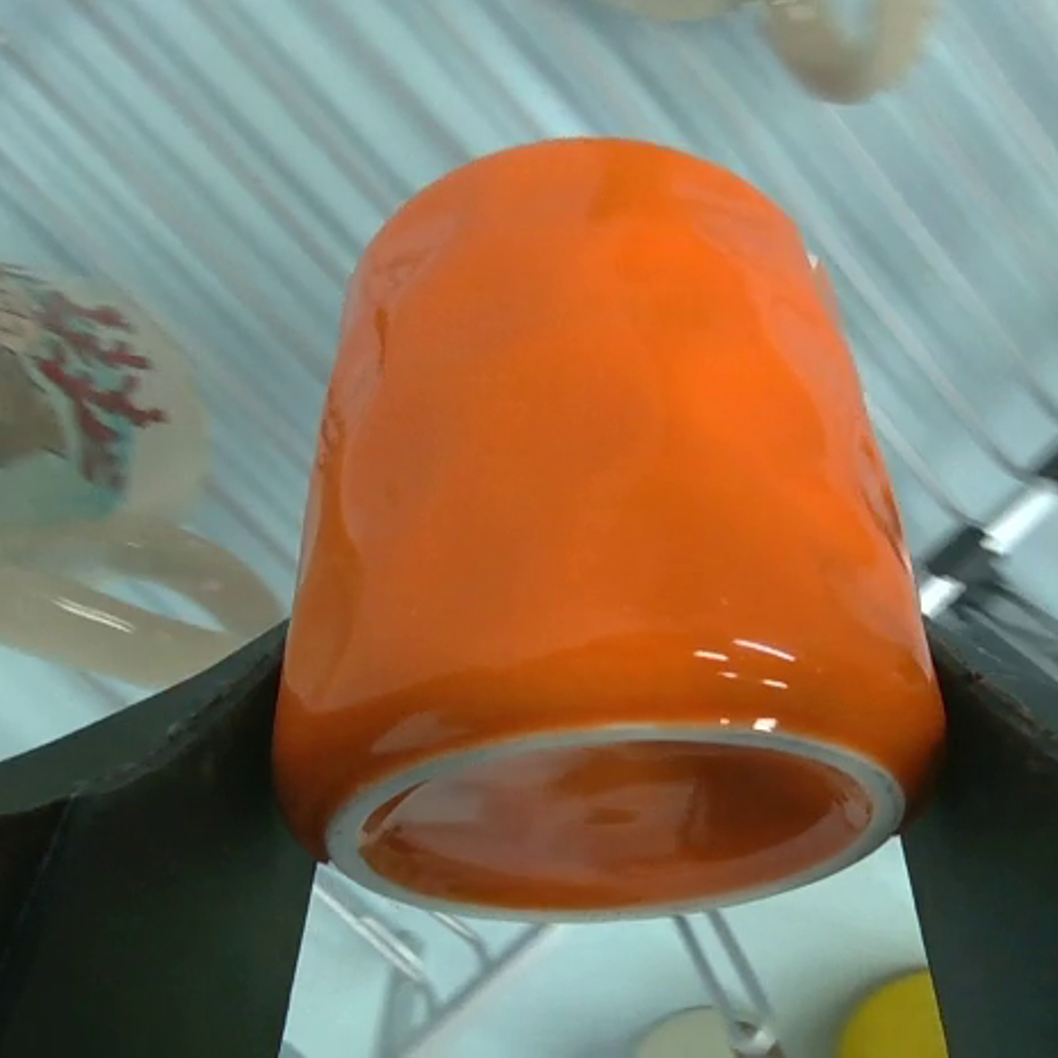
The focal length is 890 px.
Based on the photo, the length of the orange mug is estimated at 112mm.
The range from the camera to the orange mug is 82mm.
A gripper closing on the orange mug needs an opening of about 71mm.
